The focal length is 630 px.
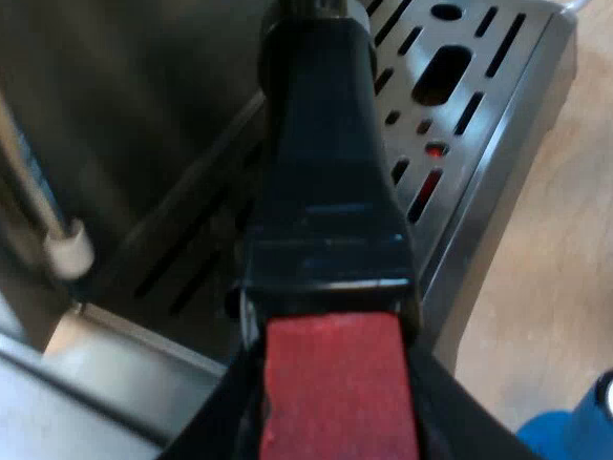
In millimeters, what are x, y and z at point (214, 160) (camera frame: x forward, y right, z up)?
(286, -41, 31)

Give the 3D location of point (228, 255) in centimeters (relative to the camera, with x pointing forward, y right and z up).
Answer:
(24.9, -3.1, -1.0)

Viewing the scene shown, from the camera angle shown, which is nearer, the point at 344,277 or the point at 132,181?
the point at 344,277

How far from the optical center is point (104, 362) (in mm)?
221

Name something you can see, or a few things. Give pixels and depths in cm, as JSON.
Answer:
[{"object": "blue tamper", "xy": [591, 434], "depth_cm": 20.0}]

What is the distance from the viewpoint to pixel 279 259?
0.298 feet

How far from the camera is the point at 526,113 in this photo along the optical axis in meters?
0.309

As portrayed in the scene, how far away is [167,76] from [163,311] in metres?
0.089

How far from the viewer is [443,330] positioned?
23.2 centimetres

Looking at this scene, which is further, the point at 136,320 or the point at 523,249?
the point at 523,249

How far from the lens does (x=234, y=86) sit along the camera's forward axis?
29.2cm

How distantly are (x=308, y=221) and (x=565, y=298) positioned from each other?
24.2cm

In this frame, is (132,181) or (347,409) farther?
(132,181)

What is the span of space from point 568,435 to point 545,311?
9.0 centimetres

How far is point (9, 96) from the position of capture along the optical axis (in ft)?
0.587

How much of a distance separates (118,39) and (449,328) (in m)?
0.155

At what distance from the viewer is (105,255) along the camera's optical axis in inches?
9.39

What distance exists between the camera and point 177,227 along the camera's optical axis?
10.16 inches
